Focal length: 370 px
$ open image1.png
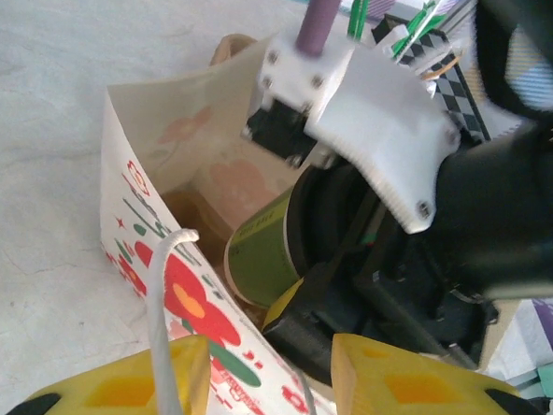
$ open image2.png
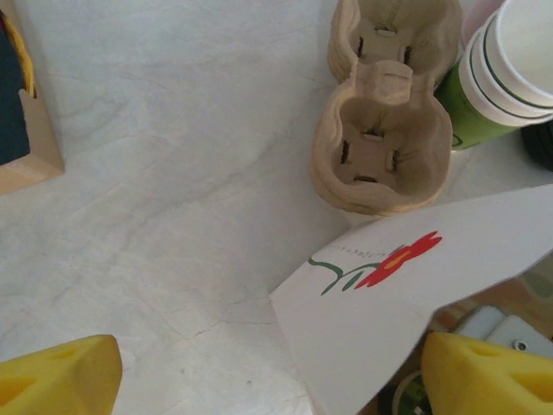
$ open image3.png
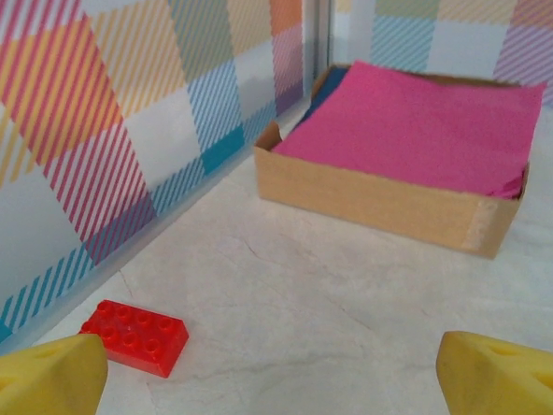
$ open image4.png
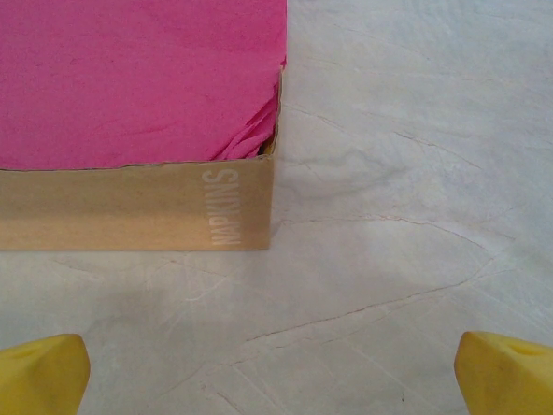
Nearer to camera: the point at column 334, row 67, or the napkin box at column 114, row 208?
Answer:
napkin box at column 114, row 208
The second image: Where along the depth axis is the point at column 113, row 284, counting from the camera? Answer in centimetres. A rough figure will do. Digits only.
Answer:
33
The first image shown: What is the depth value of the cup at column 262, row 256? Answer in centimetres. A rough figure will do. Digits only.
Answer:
19
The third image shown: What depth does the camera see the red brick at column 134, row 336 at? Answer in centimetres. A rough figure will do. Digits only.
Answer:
22
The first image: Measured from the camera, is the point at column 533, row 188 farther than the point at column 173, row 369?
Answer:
yes
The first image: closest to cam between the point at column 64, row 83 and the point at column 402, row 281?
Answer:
point at column 402, row 281
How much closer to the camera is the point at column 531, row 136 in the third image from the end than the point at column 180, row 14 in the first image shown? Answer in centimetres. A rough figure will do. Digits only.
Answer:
17
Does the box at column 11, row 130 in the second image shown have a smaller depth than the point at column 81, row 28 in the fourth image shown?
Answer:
no
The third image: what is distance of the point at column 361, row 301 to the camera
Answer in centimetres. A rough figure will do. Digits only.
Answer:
26
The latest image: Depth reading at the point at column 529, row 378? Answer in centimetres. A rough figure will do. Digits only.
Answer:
7
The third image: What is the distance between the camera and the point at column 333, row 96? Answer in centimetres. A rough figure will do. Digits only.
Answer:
41
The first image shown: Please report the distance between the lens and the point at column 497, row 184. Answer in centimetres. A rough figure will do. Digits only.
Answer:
11
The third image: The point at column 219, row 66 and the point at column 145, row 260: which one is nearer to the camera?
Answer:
point at column 145, row 260
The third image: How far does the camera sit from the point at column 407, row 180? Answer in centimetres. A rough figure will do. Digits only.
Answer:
29
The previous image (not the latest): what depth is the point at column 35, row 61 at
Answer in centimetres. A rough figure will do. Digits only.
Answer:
26
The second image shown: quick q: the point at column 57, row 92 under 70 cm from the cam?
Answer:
yes
